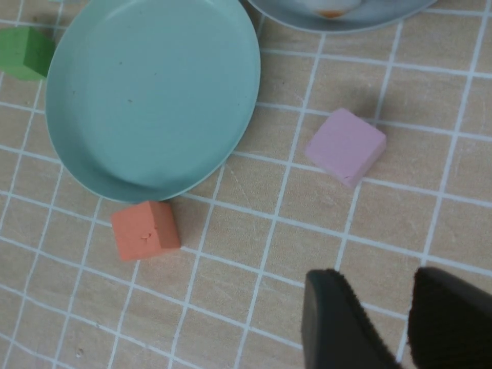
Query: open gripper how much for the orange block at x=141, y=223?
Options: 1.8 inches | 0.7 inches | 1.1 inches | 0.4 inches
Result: 1.8 inches
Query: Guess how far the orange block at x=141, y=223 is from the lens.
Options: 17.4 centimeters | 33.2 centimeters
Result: 33.2 centimeters
